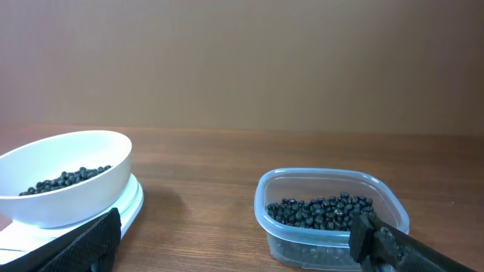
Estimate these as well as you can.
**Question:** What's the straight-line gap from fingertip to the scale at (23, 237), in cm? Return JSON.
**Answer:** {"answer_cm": 34.3}

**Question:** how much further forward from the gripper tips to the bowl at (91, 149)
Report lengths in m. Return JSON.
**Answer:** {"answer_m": 0.271}

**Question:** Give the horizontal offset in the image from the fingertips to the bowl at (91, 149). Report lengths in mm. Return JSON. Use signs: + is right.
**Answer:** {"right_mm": -238}

